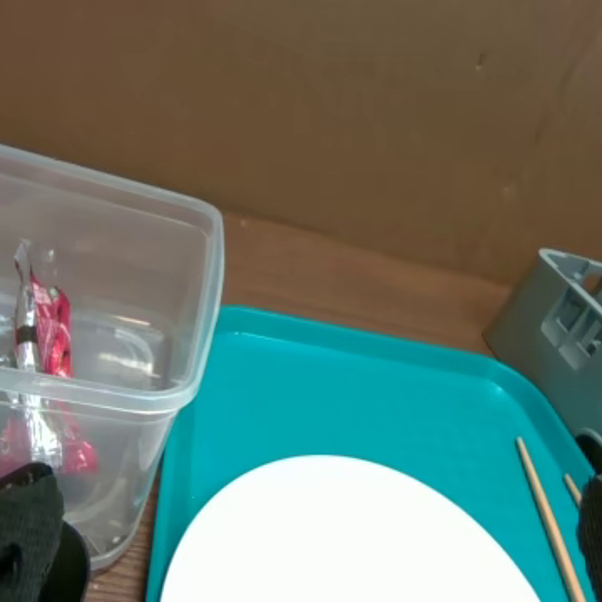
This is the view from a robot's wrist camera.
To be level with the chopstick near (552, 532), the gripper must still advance 17.1 cm.
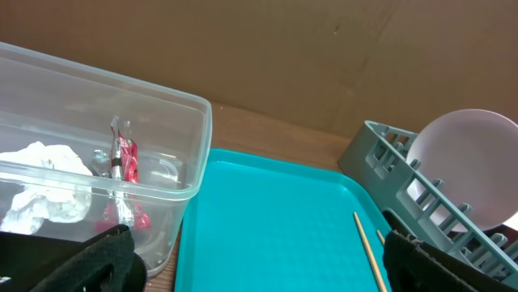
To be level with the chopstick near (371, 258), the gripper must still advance 17.1 cm.
